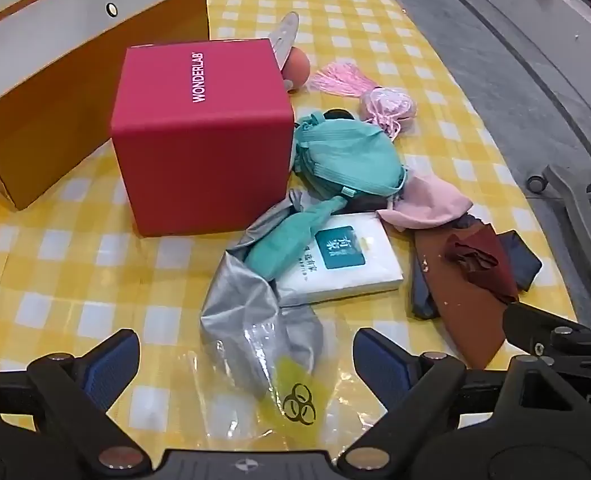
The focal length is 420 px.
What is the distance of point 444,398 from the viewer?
8.2 cm

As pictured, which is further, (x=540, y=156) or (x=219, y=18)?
(x=540, y=156)

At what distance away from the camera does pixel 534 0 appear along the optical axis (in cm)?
155.6

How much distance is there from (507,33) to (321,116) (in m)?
1.828

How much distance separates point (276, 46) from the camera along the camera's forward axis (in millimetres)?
433

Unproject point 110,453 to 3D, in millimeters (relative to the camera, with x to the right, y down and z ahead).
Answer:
(-29, 35, 58)

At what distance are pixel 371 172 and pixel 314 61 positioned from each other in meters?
0.234

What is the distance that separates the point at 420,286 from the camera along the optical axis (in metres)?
0.318

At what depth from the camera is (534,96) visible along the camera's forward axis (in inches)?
52.29

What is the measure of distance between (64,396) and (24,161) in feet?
1.061

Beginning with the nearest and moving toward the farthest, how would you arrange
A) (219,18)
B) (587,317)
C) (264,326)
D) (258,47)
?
(264,326) → (258,47) → (219,18) → (587,317)

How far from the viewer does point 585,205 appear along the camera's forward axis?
2.870ft

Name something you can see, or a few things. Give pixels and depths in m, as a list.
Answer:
- closed red cube box (204,136): 0.261 m
- pink tasselled pouch (389,107): 0.425 m
- pink cloth (426,203): 0.349 m
- white tissue pack (348,265): 0.317 m
- grey plastic bag (255,321): 0.266 m
- open orange box (57,84): 0.304 m

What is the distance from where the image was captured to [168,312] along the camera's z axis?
297 millimetres

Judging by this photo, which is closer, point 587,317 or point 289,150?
point 289,150

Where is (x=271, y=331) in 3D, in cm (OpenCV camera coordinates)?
(-1.5, 5.7, 26.2)

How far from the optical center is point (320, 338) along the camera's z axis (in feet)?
0.973

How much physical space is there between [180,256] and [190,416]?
12.7 centimetres
